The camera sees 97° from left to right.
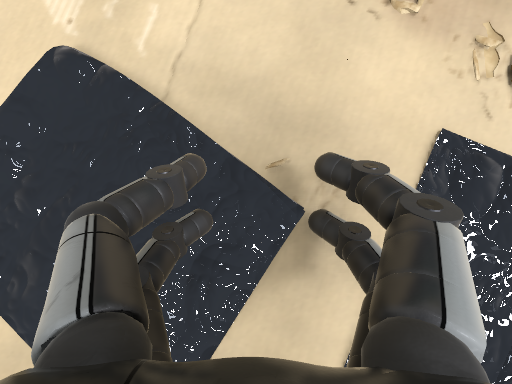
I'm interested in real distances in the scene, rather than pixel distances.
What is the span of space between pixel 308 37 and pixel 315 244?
0.160 meters

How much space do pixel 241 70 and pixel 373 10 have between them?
0.373 feet

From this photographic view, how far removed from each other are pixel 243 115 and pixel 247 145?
0.024 meters

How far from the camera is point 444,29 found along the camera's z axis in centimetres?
17.4

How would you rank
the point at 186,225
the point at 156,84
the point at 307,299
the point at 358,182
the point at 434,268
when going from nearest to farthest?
the point at 434,268
the point at 358,182
the point at 186,225
the point at 307,299
the point at 156,84

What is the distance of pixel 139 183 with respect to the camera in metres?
0.091

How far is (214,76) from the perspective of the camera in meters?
0.179

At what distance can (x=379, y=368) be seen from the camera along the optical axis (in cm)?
3.6

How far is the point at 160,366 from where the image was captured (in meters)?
0.036

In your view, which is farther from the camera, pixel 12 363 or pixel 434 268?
pixel 12 363

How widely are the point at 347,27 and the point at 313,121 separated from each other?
0.081 meters

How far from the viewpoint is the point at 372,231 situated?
0.161 meters

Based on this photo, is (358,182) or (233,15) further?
(233,15)

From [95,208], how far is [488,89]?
10.06 inches

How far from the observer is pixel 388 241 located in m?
0.066

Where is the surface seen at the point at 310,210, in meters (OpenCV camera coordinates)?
(0.039, 0.013, 0.165)

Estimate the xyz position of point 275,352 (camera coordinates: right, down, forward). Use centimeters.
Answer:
(1.3, 11.0, 15.6)

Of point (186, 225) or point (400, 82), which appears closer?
point (186, 225)

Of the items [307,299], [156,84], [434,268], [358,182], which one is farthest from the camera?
[156,84]

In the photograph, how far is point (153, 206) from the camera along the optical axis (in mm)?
90

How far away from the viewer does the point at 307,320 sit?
157 millimetres

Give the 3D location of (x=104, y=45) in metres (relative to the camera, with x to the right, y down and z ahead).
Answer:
(-0.125, -0.120, 0.187)

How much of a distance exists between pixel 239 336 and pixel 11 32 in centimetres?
30.8
